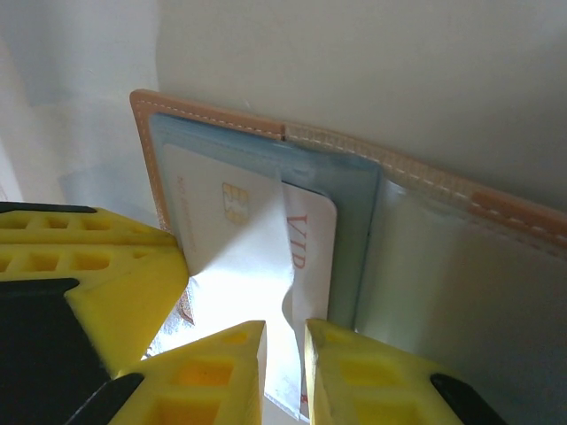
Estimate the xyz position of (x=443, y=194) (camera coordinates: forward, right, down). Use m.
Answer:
(0.065, 0.030, -0.003)

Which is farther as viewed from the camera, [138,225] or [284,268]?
[138,225]

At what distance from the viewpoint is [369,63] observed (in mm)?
65

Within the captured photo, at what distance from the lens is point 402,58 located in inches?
2.42

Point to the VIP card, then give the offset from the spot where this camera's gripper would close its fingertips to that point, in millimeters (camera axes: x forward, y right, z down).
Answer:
(310, 252), offset (-9, 6, -24)

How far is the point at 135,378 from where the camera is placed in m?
0.062

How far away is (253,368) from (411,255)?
3.9 cm

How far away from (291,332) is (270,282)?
17 mm

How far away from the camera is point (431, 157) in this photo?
0.215 feet

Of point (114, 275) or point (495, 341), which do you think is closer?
point (495, 341)

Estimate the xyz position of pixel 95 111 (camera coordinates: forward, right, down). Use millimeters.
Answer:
(144, -78, -42)

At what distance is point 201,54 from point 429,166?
0.212ft

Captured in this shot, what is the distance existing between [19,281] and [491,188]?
0.106 m

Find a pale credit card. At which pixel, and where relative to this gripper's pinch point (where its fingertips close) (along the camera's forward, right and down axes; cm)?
[221, 252], offset (1.4, -2.0, -2.1)

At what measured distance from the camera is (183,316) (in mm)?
154

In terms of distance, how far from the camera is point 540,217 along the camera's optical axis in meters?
0.057

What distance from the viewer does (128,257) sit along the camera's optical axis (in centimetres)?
10.6

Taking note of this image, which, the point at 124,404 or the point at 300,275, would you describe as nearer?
the point at 124,404

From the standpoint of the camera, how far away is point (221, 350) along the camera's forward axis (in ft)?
0.238
